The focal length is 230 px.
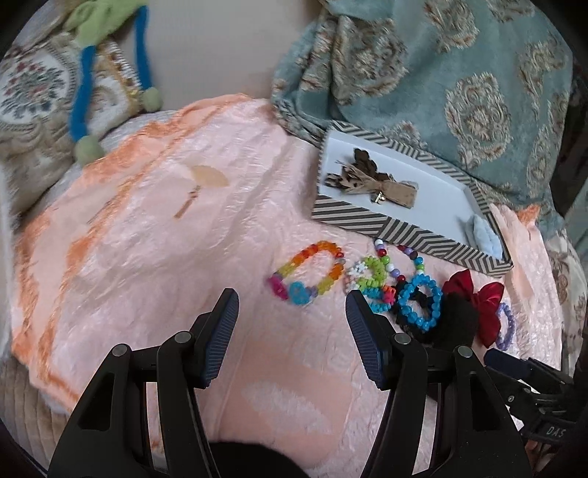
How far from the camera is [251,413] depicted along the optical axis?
133 mm

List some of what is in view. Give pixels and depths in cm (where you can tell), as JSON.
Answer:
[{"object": "rainbow bracelet", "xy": [307, 274]}, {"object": "pink cloth", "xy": [154, 228], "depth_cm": 21.5}]

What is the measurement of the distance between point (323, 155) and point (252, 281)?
20.6cm

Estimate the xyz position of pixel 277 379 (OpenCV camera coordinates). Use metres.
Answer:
(-0.010, 0.104, 0.148)

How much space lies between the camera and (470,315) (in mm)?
166

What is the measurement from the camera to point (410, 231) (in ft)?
0.73

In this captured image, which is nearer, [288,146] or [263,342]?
[263,342]

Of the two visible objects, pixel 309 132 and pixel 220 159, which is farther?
pixel 309 132

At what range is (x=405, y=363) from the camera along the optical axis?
0.201 ft

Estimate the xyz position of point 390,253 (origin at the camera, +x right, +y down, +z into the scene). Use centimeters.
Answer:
(11.4, 1.4, 24.3)

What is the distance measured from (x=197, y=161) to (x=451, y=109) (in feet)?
1.70

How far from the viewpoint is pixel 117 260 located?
0.600 ft

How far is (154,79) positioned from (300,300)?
70.2 centimetres

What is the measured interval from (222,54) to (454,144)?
583mm

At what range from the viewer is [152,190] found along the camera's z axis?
0.25 metres

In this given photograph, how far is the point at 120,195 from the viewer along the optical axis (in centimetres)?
23.6

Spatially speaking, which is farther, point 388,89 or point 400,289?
point 388,89

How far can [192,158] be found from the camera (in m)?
0.30
